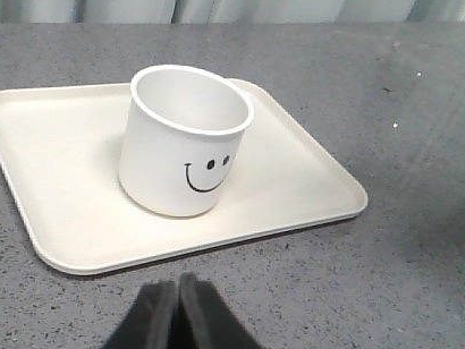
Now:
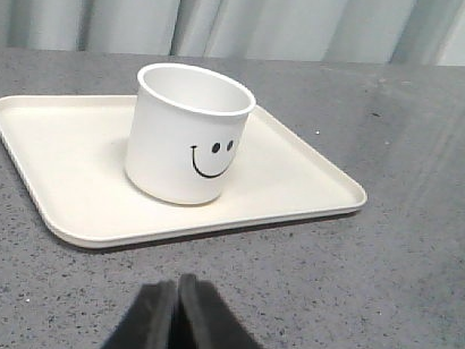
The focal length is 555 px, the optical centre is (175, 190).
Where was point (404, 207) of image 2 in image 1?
[406, 207]
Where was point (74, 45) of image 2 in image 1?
[71, 16]
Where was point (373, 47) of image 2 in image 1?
[390, 3]
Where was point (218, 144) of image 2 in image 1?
[213, 161]
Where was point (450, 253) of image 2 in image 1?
[450, 261]
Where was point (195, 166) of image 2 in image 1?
[189, 182]
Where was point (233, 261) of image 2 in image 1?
[225, 282]
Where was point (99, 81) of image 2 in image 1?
[95, 61]
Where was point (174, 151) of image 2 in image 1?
[167, 168]
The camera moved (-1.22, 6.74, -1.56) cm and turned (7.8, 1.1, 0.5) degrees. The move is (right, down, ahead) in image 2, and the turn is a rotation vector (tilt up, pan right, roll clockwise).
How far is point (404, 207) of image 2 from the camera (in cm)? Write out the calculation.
In image 1: (406, 207)
Lens distortion: small
With the camera's turn undone = (406, 207) rotated by (-7.8, -1.1, -0.5) degrees = (397, 281)
Shift in y = 281 − 207 = 74 px
Pixels from centre = 281 − 190 = 91 px
Depth = (focal length × move down − pixels from centre × move ahead) ÷ shift = (555 × 6.74 − 91 × (-1.56)) ÷ 74 = (3740.7 − (-141.96)) ÷ 74 = 3882.66 ÷ 74 = 52.5 cm
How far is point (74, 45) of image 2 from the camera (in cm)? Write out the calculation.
In image 1: (71, 16)
Lens distortion: small
With the camera's turn undone = (71, 16) rotated by (-7.8, -1.1, -0.5) degrees = (62, 96)
Shift in y = 96 − 45 = 51 px
Pixels from centre = 96 − 190 = -94 px
Depth = (focal length × move down − pixels from centre × move ahead) ÷ shift = (555 × 6.74 − (-94) × (-1.56)) ÷ 51 = (3740.7 − 146.64) ÷ 51 = 3594.06 ÷ 51 = 70.5 cm
